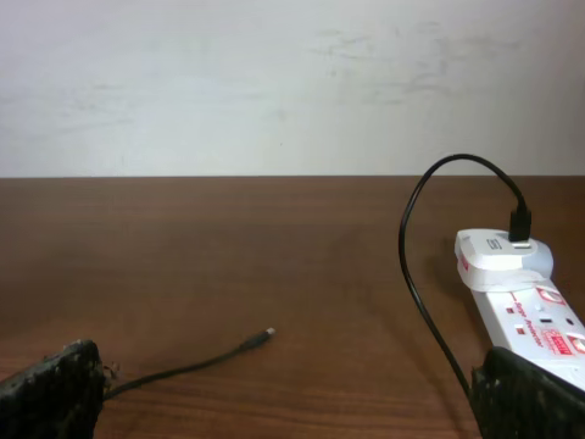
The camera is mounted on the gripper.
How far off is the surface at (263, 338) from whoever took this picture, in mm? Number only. 333
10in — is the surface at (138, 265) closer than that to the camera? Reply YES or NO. NO.
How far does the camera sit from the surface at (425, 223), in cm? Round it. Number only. 49
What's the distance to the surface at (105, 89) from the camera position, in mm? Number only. 600
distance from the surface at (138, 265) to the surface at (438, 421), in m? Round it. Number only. 0.33
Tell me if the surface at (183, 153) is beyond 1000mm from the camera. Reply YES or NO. NO.
